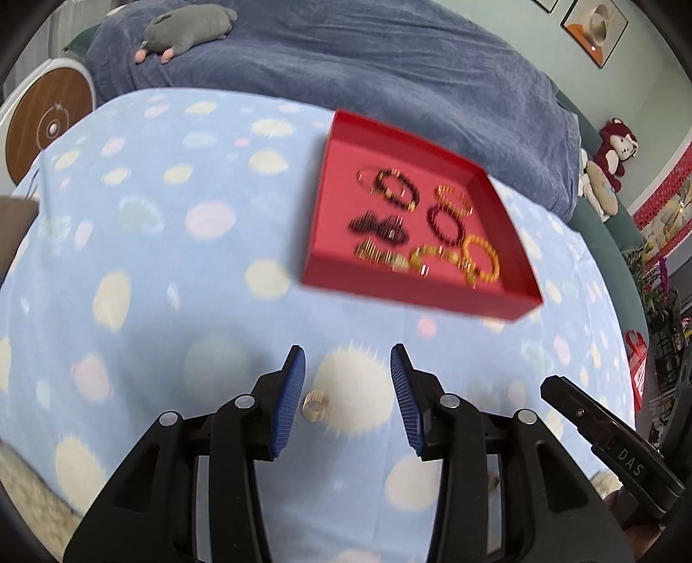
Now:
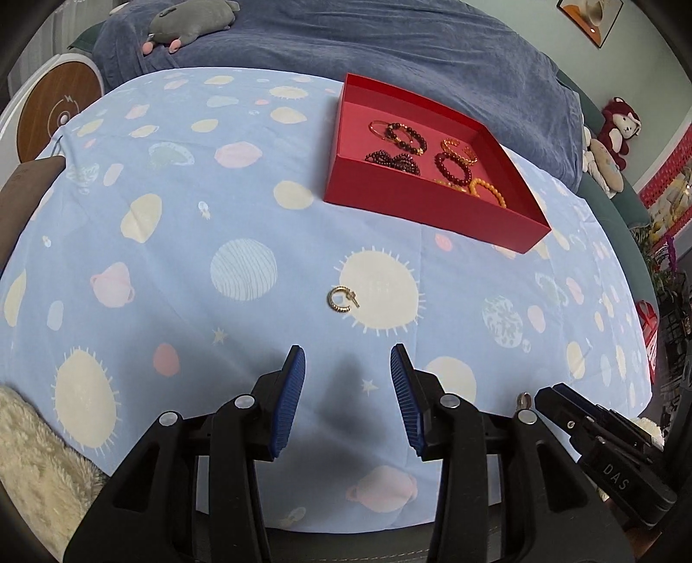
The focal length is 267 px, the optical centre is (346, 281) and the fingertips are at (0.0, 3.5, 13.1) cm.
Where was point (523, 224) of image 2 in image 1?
[515, 302]
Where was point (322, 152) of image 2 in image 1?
[302, 216]
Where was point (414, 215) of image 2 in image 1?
[398, 301]
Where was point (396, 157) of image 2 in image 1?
[385, 220]
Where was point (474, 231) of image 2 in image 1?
[462, 310]
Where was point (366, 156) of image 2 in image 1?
[351, 222]
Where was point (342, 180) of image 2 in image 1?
[320, 267]
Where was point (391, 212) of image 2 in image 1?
[373, 293]
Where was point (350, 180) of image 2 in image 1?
[330, 268]
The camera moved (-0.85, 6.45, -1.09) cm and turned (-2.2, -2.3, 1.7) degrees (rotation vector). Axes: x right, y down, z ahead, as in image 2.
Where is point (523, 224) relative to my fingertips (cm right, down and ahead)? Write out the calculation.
In image 1: (515, 302)
Lens distortion: too large to triangulate
Depth ≈ 22.4 cm
Right of the camera ≈ 18.1 cm
Down from the camera ≈ -5.8 cm
Offset = (right, down, depth) - fingertips = (18.1, -5.8, 22.4) - (0.0, 3.5, 13.1) = (18.1, -9.3, 9.3) cm
Would closing now pinch that exact spot? no
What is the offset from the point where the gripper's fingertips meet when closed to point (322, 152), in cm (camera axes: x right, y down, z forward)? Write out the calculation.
In image 1: (302, 216)
Lens distortion: too large to triangulate
Depth ≈ 25.5 cm
Right of the camera ≈ -2.5 cm
Down from the camera ≈ -13.5 cm
Offset = (right, down, depth) - fingertips = (-2.5, -13.5, 25.5) - (0.0, 3.5, 13.1) = (-2.5, -17.0, 12.4) cm
Would closing now pinch that exact spot? no
